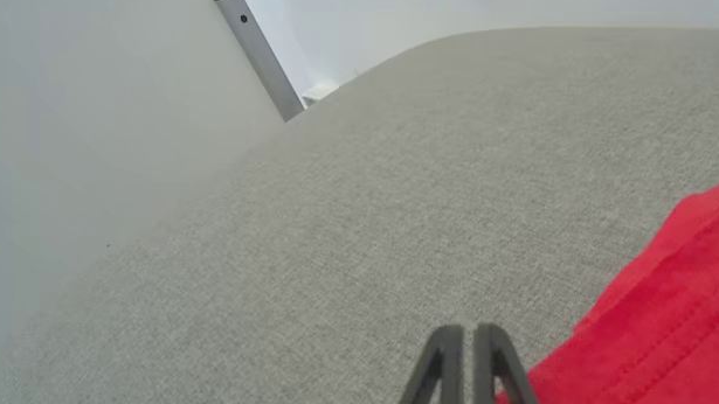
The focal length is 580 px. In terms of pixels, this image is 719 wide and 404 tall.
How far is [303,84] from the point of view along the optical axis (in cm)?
100.2

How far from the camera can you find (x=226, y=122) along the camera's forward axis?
0.988 meters

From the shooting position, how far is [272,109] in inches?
40.65

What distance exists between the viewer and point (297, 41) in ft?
3.084

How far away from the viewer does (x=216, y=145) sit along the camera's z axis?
97.9 cm

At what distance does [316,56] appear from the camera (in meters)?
0.915

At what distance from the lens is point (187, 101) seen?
0.924 m
